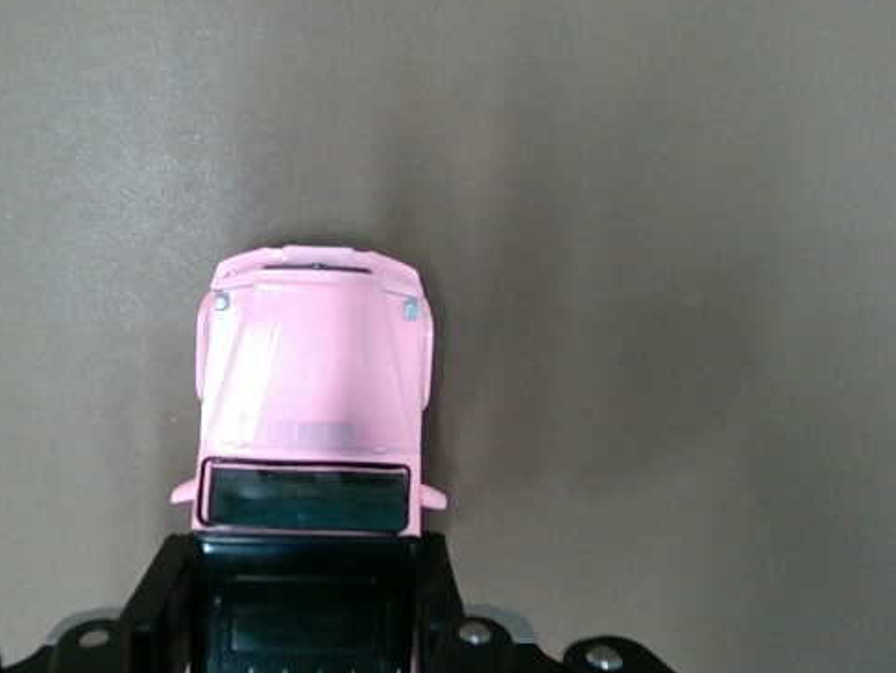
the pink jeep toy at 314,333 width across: 4.7 centimetres.
